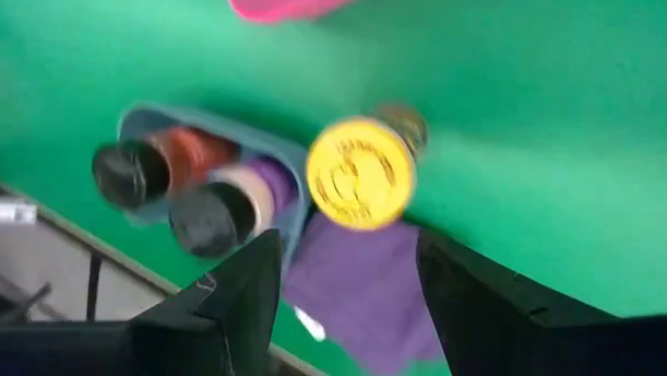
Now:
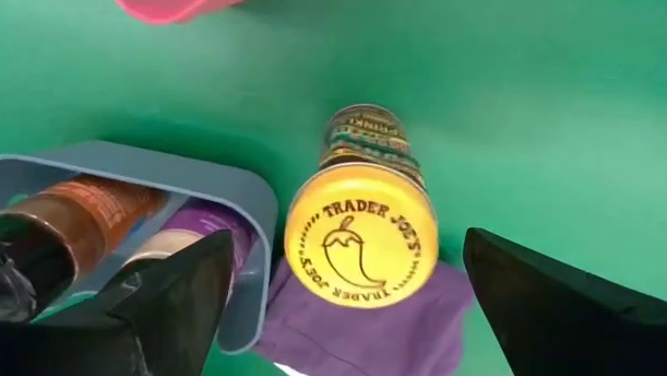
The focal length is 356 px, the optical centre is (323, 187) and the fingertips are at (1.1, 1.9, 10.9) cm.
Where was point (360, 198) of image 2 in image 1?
[361, 139]
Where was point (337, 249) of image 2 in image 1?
[340, 175]
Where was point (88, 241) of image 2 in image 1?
[181, 168]
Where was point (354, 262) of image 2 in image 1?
[349, 186]
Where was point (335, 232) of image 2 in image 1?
[340, 163]
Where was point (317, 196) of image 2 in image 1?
[333, 136]
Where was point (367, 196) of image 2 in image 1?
[367, 139]
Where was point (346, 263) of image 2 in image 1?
[344, 187]
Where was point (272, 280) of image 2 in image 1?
[304, 234]
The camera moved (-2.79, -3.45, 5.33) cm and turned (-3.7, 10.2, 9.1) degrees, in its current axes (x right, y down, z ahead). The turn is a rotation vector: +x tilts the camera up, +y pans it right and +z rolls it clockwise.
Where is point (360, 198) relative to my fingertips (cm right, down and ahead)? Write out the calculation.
Match in image 1: (361, 139)
Lens distortion: small
With the camera's turn undone = (361, 139) rotated by (3.7, -10.2, -9.1) degrees = (288, 115)
Parallax in y = 115 - 198 = -83 px
Pixels from centre = 115 - 187 = -72 px
Depth = (focal length × move down - pixels from centre × move ahead) / parallax = (356 × (-3.45) - (-72) × 5.33) / (-83) = (-1228.2 - (-383.76)) / (-83) = -844.44 / (-83) = 10.2 cm
Right of the camera = (x - centre x) × depth / focal length = (360 - 323) × 10.2 / 356 = 1.1 cm
Down from the camera = (y - centre y) × depth / focal length = (198 - 187) × 10.2 / 356 = 0.3 cm
From the fingertips = (right, down, depth) - fingertips = (1.1, 0.3, 10.2) - (1.1, 1.9, 10.9) = (0.0, -1.6, -0.7) cm
Would closing now pinch that exact spot? maybe
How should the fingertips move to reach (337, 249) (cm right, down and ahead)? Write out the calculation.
Match in image 1: (340, 175)
Lens distortion: small
With the camera's turn undone = (340, 175) rotated by (3.7, -10.2, -9.1) degrees = (273, 154)
Parallax in y = 154 - 249 = -95 px
Pixels from centre = 154 - 187 = -33 px
Depth = (focal length × move down - pixels from centre × move ahead) / parallax = (356 × (-3.45) - (-33) × 5.33) / (-95) = (-1228.2 - (-175.89)) / (-95) = -1052.31 / (-95) = 11.1 cm
Right of the camera = (x - centre x) × depth / focal length = (337 - 323) × 11.1 / 356 = 0.4 cm
Down from the camera = (y - centre y) × depth / focal length = (249 - 187) × 11.1 / 356 = 1.9 cm
From the fingertips = (right, down, depth) - fingertips = (0.4, 1.9, 11.1) - (1.1, 1.9, 10.9) = (-0.7, 0.0, 0.2) cm
Would closing now pinch that exact spot? yes
